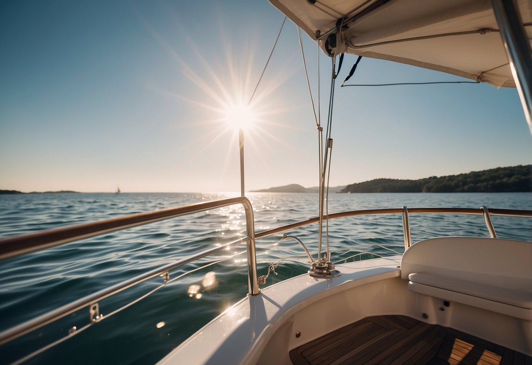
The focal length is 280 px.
<question>Is the stainless steel pole near column 241, row 160 out past 3 m from the camera? Answer yes or no.</question>
<answer>No.</answer>
<question>Is the railing stanchion near column 250, row 250 out past 3.8 m from the camera? Answer yes or no.</question>
<answer>No.</answer>
<question>Is the spot at column 391, row 285 out past 1 m from the camera? Answer yes or no.</question>
<answer>Yes.</answer>
